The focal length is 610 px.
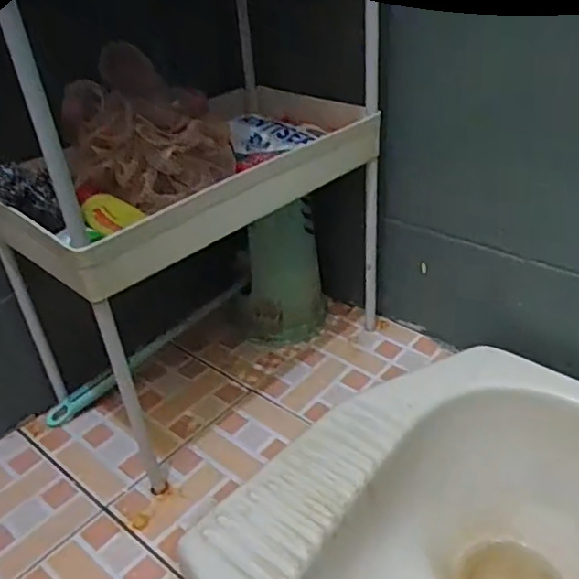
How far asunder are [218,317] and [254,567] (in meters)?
0.362

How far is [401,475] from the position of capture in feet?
1.885

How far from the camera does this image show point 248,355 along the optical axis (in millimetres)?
748

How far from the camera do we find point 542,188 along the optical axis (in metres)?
0.693

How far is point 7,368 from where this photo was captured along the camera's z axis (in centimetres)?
71.4

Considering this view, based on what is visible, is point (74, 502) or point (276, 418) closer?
point (74, 502)

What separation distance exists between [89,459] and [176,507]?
0.126 meters

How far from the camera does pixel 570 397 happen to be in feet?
1.973

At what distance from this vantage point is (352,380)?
0.705 meters

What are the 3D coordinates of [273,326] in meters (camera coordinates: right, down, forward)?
(-0.020, 0.045, 0.750)

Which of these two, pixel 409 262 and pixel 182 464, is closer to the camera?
pixel 182 464

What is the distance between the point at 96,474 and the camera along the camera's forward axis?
617mm

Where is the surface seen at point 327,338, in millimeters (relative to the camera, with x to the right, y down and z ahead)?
(47, 62, 767)

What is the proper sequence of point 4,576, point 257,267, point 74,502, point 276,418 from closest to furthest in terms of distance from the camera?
point 4,576, point 74,502, point 276,418, point 257,267

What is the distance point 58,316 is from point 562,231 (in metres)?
0.566

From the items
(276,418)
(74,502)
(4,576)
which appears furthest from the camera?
(276,418)

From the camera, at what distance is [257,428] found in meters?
0.653

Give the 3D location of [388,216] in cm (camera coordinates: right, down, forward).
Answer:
(11.2, -8.3, 69.6)

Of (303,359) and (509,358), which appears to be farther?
(303,359)

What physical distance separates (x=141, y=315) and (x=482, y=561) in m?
0.437

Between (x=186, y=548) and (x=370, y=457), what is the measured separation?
177 mm

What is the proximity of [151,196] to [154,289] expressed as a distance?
13.1cm

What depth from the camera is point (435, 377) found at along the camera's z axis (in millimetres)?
636
